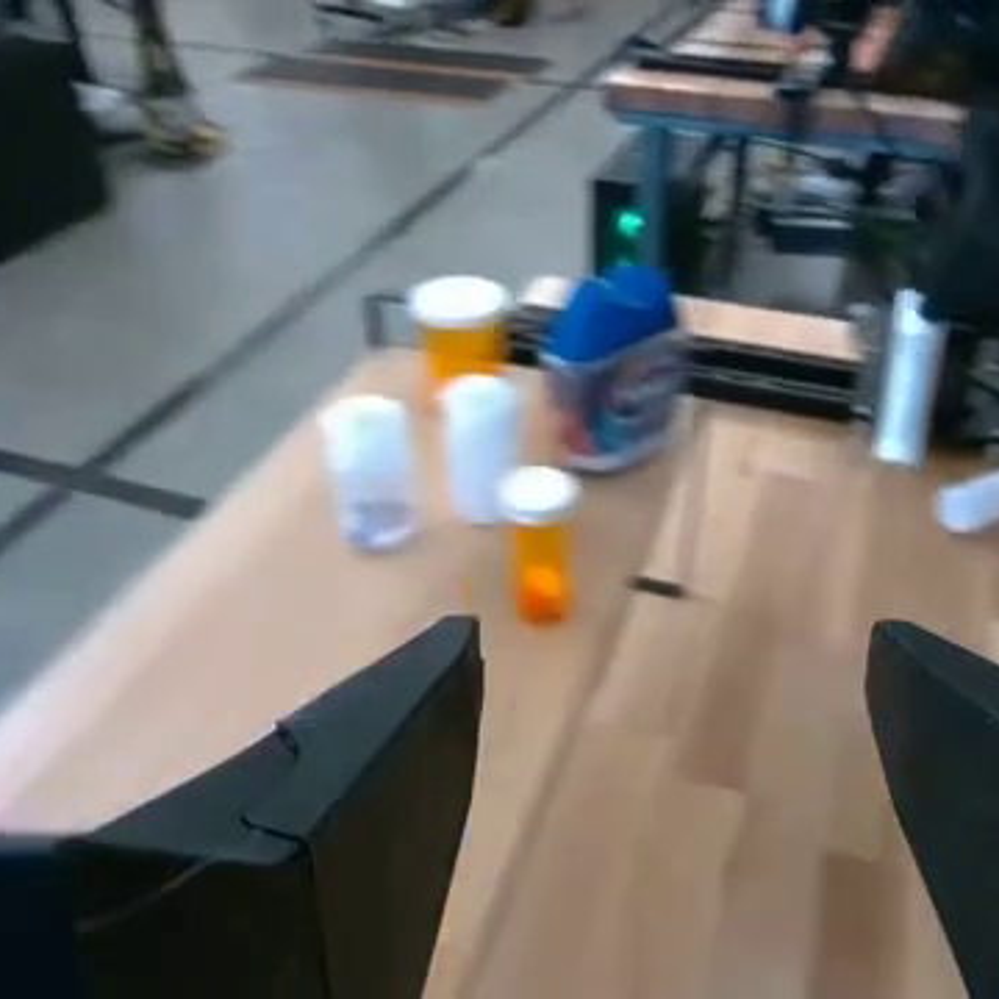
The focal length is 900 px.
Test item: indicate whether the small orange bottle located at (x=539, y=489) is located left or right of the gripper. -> left
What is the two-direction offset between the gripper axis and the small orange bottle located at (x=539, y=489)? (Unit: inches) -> left: 1.5, down: 2.1
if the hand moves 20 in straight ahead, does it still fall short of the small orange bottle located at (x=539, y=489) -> No.
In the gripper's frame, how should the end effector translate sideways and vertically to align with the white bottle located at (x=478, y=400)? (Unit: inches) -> left: 2.6, down: 1.3
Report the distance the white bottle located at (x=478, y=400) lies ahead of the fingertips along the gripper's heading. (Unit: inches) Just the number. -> 10.9
